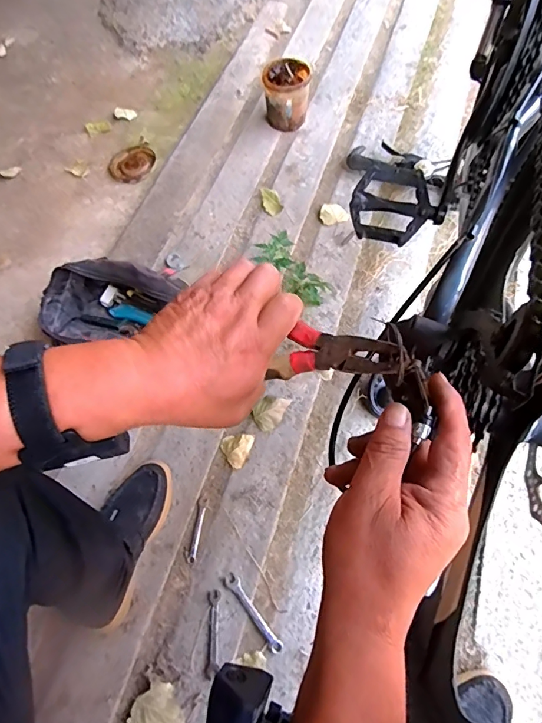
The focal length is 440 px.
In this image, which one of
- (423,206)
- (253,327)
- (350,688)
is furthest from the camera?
(423,206)

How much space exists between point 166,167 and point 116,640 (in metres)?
1.08

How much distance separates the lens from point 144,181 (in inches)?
46.60

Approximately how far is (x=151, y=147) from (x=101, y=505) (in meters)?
0.96

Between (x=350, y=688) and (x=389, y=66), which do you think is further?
(x=389, y=66)

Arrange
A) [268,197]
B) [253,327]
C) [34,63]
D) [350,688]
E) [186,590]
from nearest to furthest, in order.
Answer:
[350,688] → [253,327] → [186,590] → [268,197] → [34,63]

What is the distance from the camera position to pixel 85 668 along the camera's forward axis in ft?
2.23

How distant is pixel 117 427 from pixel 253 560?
550 mm

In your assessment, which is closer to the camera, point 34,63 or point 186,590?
point 186,590

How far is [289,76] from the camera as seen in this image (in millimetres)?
1136

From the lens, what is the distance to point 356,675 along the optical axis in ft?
0.73

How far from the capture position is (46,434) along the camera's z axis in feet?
0.88

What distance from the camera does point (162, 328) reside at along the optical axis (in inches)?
12.26

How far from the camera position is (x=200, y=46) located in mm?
1390

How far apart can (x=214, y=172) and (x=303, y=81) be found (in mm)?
316

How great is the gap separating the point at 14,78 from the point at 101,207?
25.37 inches

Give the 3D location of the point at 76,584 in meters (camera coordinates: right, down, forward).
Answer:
(-0.257, 0.293, 0.587)

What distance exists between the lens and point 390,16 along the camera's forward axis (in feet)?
4.65

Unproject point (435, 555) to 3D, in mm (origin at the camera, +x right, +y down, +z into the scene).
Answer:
(88, 104, 237)

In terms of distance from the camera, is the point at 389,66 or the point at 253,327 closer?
the point at 253,327

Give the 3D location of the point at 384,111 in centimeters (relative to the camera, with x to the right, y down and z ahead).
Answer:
(31.6, -69.4, 123.3)

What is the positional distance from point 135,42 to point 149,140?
0.45m

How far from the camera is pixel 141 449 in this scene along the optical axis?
2.747 feet
